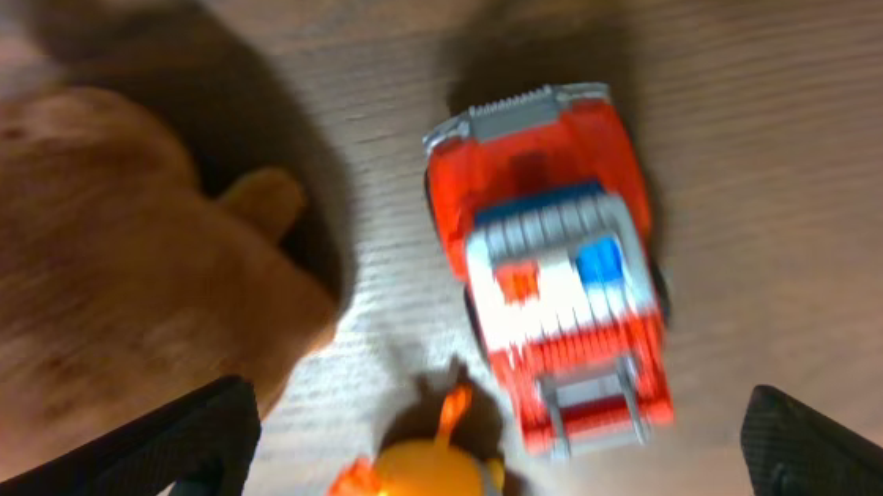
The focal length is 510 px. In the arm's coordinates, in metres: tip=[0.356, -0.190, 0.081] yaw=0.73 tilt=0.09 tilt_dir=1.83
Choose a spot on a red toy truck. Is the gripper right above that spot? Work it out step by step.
Red toy truck: pixel (536, 196)
Going straight down, the gripper lands at: (488, 353)
Error right in the picture: about 0.012 m
Error up in the picture: about 0.032 m
Picture right, in the arm's axes = (cos(yaw), sin(yaw)) = (cos(0.73), sin(0.73)) = (0.745, 0.667)
Picture up, in the arm's axes = (-sin(yaw), cos(yaw)) = (-0.667, 0.745)
Move = error right * picture right + error up * picture up = 0.012 * (0.745, 0.667) + 0.032 * (-0.667, 0.745) = (-0.012, 0.032) m
Target = tip + move = (0.356, -0.190) + (-0.012, 0.032) = (0.344, -0.158) m
Length of the move = sqrt((-0.012)^2 + 0.032^2) = 0.034 m
Lined up (within 0.02 m)? 0.034 >= 0.02, so no
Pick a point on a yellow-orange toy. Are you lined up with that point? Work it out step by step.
Yellow-orange toy: pixel (424, 482)
Going straight down, the gripper lands at: (488, 353)
Error right in the picture: about -0.022 m
Error up in the picture: about -0.085 m
Picture right, in the arm's axes = (cos(yaw), sin(yaw)) = (cos(0.73), sin(0.73)) = (0.745, 0.667)
Picture up, in the arm's axes = (-sin(yaw), cos(yaw)) = (-0.667, 0.745)
Move = error right * picture right + error up * picture up = -0.022 * (0.745, 0.667) + (-0.085) * (-0.667, 0.745) = (0.040, -0.078) m
Target = tip + move = (0.356, -0.190) + (0.040, -0.078) = (0.396, -0.268) m
Length of the move = sqrt(0.040^2 + (-0.078)^2) = 0.088 m
Lined up (within 0.02 m)? 0.088 >= 0.02, so no
